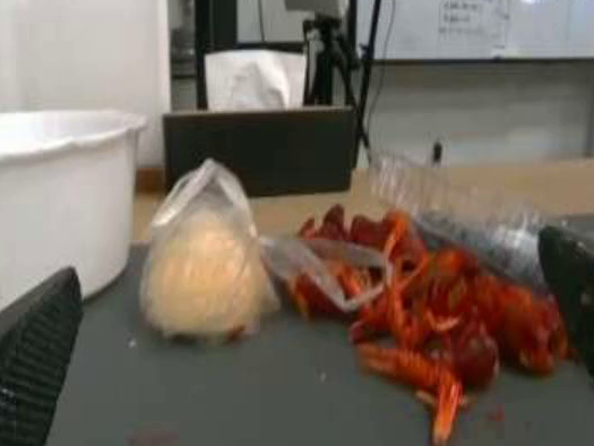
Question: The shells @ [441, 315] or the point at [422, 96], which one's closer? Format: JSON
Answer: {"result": "shells @ [441, 315]"}

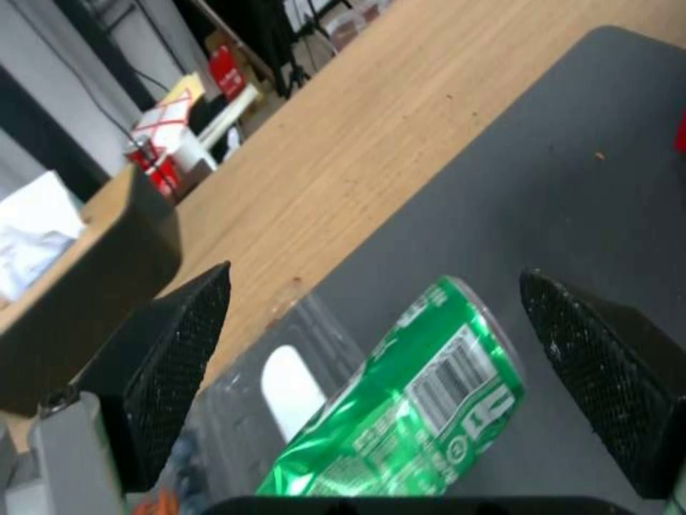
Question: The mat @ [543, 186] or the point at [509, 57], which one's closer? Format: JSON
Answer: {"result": "mat @ [543, 186]"}

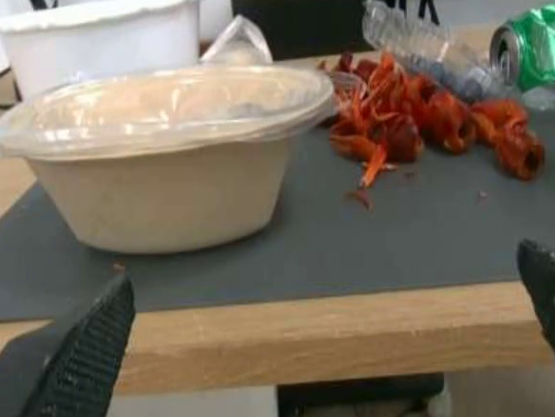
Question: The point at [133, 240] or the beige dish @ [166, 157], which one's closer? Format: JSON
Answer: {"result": "beige dish @ [166, 157]"}

